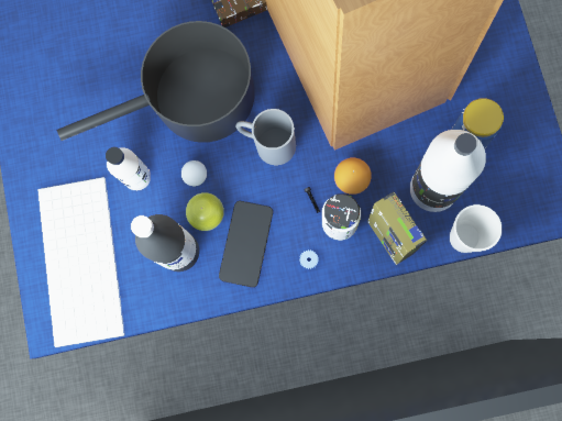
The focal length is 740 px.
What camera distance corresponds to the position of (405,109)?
133.1 centimetres

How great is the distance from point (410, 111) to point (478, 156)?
27.1 centimetres

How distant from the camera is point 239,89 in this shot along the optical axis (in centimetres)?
142.8

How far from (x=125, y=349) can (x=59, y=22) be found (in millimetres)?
1077

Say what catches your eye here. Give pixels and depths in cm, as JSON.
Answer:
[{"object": "bottle", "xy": [447, 169], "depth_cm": 112.3}, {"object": "keyboard", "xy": [80, 263], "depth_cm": 137.0}, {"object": "mug", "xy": [272, 135], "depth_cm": 140.8}, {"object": "jar", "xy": [481, 120], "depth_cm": 125.6}]

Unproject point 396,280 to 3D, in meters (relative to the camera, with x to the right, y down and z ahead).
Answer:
(0.340, 0.207, 2.200)

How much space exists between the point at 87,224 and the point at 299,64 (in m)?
0.495

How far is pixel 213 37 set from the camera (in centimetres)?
139.5

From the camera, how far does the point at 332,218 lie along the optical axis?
125.4 cm

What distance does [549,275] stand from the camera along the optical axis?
2180 millimetres

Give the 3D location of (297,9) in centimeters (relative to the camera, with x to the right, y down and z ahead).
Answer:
(2.4, -30.0, 110.2)

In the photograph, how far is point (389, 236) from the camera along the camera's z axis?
124.3 centimetres

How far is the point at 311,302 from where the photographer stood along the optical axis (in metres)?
2.202

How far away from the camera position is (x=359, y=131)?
1.343 m

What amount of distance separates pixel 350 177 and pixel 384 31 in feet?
1.419
